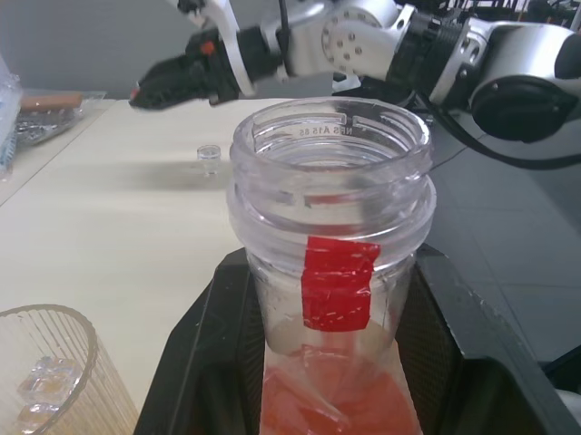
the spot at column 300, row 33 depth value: 30.3 cm
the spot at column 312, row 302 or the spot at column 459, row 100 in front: The spot at column 312, row 302
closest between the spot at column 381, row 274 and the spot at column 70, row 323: The spot at column 381, row 274
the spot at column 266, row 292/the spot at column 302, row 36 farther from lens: The spot at column 302, row 36
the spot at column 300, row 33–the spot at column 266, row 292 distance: 29.1 cm
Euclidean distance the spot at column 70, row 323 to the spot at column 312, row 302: 14.0 cm
